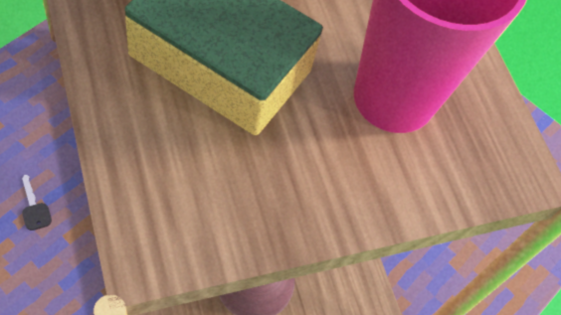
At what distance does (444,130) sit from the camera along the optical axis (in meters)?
0.404

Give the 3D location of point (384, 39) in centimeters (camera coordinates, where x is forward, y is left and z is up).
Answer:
(34.0, -4.7, 5.4)

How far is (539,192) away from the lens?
392mm

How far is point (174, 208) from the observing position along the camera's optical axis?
0.359 m

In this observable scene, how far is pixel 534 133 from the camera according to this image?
0.411 meters

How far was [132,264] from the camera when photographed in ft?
1.121

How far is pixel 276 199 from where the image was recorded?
369mm

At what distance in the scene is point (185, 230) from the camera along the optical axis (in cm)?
35.4

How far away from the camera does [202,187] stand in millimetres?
367

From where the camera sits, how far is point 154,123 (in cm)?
38.1

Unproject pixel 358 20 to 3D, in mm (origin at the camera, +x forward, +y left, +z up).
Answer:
(434, -45, 80)
